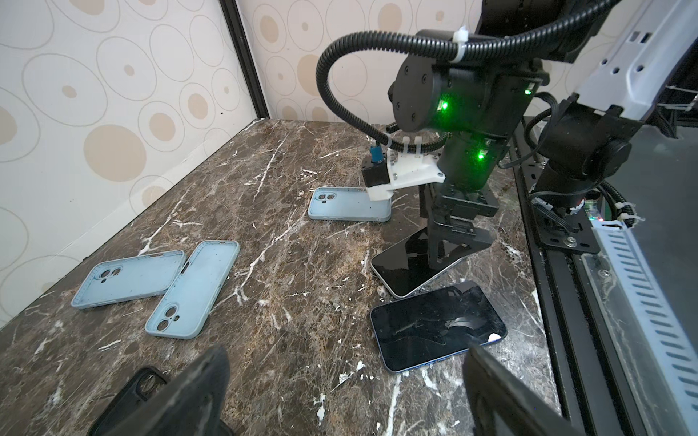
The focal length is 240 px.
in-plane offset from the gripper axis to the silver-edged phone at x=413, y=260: Right: 10.1 cm / down: 12.1 cm.
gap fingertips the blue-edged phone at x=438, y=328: 22.7 cm.
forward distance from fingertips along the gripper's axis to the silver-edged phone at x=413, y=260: 22.7 cm.
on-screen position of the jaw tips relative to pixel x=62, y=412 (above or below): Above.
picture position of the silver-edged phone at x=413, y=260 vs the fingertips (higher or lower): Higher.
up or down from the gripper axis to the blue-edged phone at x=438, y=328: Down.
